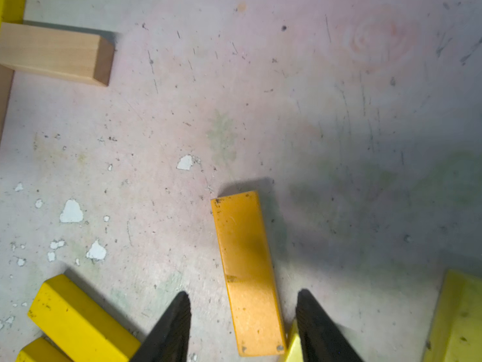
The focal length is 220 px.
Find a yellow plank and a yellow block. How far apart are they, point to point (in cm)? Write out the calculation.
Yellow plank: pixel (84, 332), depth ≈ 15.1 cm
Yellow block: pixel (245, 249), depth ≈ 13.2 cm
Gap in the image plane ≈ 12.6 cm
Depth gap = 15.1 - 13.2 = 1.9 cm
Distance = sqrt(gap in the image plane^2 + depth gap^2) = sqrt(12.6^2 + 1.9^2) = 12.7 cm
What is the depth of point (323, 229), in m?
0.139
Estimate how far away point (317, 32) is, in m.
0.142
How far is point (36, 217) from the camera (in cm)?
18.0
